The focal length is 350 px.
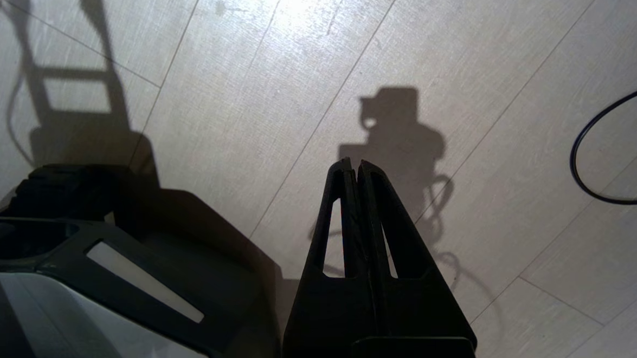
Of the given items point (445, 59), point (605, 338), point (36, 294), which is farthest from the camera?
point (605, 338)

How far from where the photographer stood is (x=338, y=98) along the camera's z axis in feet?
1.50

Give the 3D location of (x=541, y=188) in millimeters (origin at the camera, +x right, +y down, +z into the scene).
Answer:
(322, 13, 494)

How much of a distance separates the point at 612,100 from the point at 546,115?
85mm

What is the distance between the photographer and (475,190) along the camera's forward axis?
0.50 meters

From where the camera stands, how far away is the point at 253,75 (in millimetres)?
450

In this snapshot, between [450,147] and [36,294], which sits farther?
[450,147]

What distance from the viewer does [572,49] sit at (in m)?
0.42

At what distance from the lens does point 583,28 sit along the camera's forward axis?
41.3 cm

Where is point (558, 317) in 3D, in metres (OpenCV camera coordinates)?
(0.414, 0.239, 0.586)

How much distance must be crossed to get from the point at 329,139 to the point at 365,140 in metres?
0.05

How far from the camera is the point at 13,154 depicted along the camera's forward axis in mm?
499

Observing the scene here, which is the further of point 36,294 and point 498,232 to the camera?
point 498,232

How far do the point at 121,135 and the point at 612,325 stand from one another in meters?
0.85

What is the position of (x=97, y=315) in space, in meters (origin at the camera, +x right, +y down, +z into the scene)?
(-0.175, 0.108, 0.280)

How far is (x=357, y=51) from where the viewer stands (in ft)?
1.42

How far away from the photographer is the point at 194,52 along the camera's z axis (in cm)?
44.2

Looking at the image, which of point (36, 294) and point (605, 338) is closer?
point (36, 294)

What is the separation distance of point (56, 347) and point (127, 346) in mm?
57

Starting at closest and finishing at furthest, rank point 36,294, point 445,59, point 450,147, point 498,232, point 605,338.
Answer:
point 36,294 → point 445,59 → point 450,147 → point 498,232 → point 605,338

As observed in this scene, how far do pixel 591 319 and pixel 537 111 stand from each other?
404 mm

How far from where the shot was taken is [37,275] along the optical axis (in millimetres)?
266

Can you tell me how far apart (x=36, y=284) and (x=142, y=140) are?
25.7cm
